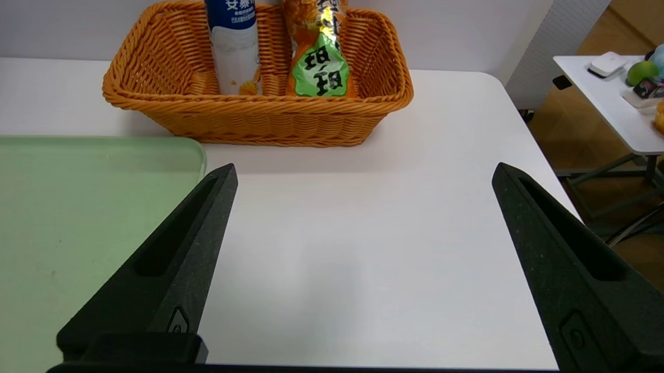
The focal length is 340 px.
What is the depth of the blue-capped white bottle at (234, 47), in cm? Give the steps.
Physical size ≈ 4.6 cm
Edge pixels: (212, 49), (258, 45)
Apparent size = √((258 − 212)² + (49 − 45)²) = 46 px
Distance from the camera = focal length × physical size ÷ apparent size = 340 × 4.6 ÷ 46 = 34.0 cm
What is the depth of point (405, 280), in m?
0.300
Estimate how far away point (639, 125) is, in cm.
84.0
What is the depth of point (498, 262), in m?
0.320
